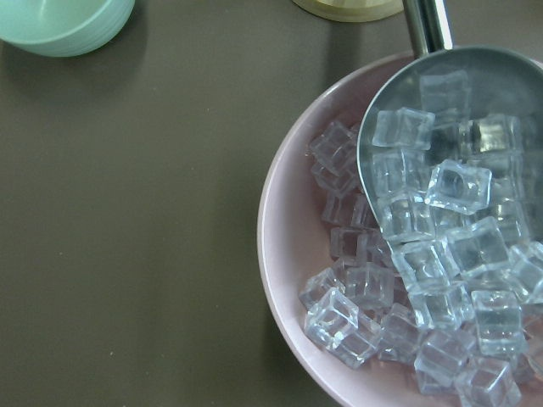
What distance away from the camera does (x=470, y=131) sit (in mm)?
210

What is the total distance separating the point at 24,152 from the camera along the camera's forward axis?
0.34 metres

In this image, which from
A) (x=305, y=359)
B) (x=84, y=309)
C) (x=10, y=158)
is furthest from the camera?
(x=10, y=158)

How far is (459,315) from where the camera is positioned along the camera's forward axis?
197mm

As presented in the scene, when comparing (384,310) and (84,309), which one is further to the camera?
(84,309)

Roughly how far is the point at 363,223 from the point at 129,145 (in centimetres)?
20.2

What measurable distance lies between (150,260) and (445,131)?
0.23 metres

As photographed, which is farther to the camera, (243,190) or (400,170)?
(243,190)

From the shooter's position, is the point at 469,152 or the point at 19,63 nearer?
the point at 469,152

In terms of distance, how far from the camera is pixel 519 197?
0.668 ft

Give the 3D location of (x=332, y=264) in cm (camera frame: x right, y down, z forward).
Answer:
(4.2, 4.4, 27.7)

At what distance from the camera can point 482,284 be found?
20.0cm

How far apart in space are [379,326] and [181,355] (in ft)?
0.50

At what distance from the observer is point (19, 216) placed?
32.6cm

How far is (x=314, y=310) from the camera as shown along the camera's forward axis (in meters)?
0.23

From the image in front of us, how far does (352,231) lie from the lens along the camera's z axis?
0.865 ft

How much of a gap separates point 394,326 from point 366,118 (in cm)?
11.9

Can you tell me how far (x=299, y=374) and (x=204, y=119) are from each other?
0.21 m

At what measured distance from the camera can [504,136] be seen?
203 millimetres

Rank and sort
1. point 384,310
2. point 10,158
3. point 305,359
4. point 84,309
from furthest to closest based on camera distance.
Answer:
point 10,158, point 84,309, point 384,310, point 305,359

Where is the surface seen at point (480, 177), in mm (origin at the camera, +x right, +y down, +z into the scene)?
(103, -12, 194)

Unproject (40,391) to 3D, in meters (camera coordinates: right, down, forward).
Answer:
(-0.179, 0.146, 0.300)

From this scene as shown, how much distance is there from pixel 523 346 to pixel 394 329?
2.57 inches
